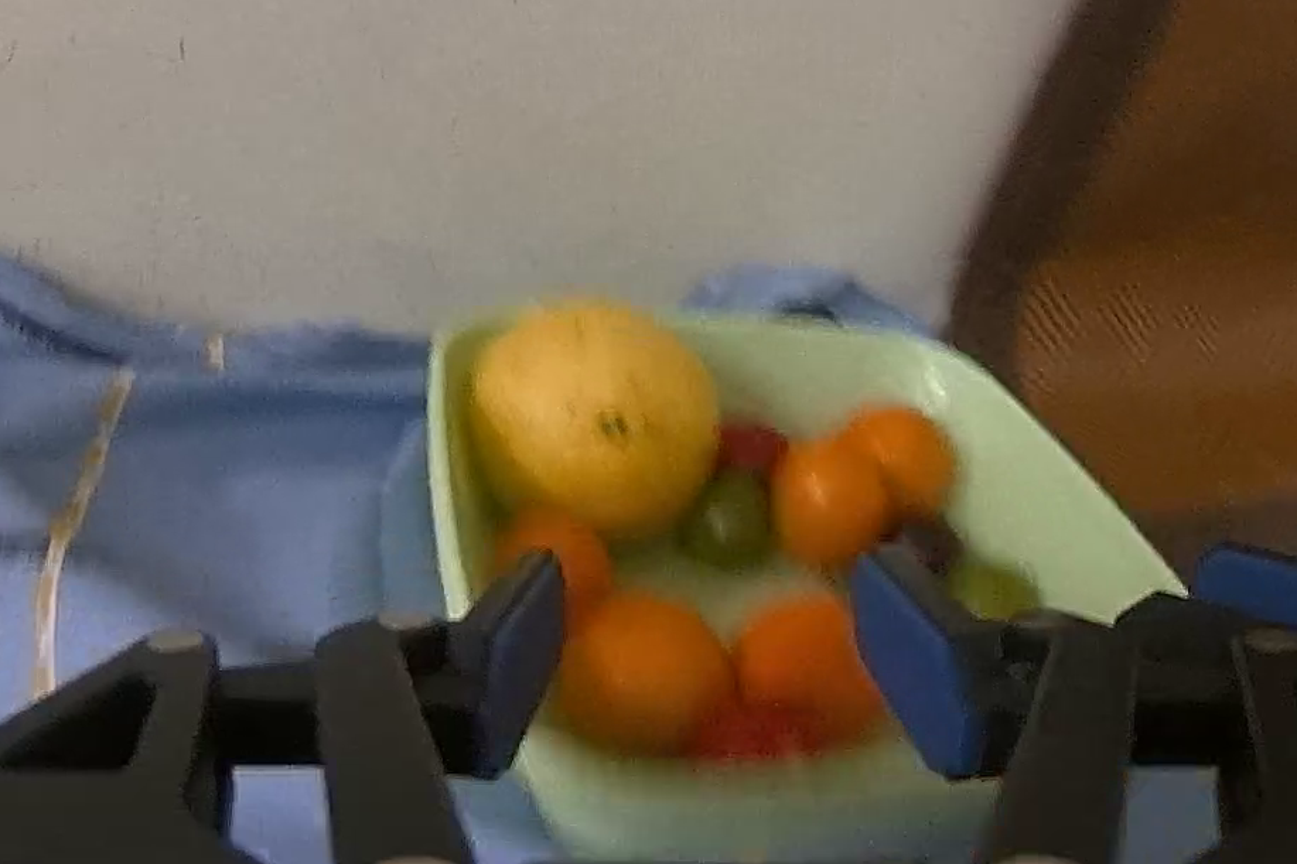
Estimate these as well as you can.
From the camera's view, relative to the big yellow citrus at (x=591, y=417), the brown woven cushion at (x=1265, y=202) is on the right.
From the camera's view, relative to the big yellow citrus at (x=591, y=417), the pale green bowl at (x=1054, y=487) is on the right.
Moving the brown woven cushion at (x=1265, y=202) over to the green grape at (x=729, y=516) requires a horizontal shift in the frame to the left.
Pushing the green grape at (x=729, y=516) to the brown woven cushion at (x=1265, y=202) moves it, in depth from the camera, farther
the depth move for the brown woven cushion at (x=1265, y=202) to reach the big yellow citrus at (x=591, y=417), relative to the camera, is closer
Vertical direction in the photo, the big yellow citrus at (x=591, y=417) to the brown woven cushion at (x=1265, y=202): up.
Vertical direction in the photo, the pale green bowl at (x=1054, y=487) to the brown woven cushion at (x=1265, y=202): up.
